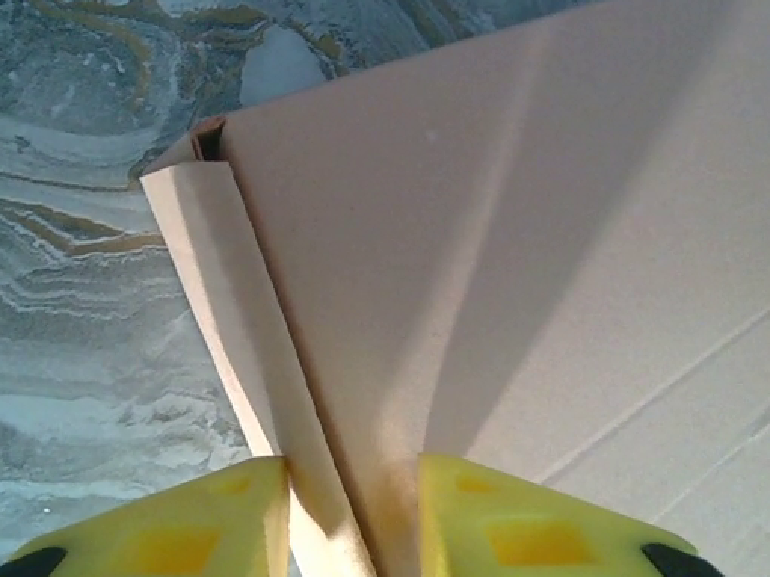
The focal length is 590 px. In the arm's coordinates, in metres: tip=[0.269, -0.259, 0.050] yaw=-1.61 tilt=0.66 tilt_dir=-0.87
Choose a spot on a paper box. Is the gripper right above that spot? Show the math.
Paper box: at (518, 249)
Spot straight below the gripper: (347, 488)
Error right in the image ≈ 0.030 m
Error up in the image ≈ 0.037 m
Image right, in the arm's axes = (cos(yaw), sin(yaw)) = (cos(-1.61), sin(-1.61)) = (-0.039, -0.999)
Image up, in the arm's axes = (-sin(yaw), cos(yaw)) = (0.999, -0.039)
Move = error right × image right + error up × image up = 0.030 × (-0.039, -0.999) + 0.037 × (0.999, -0.039) = (0.036, -0.031) m
Goal = tip + move = (0.269, -0.259) + (0.036, -0.031) = (0.305, -0.290) m
Length of the move = √(0.036² + (-0.031)²) = 0.048 m
Lined up (within 0.02 m)? 0.048 ≥ 0.02, so no
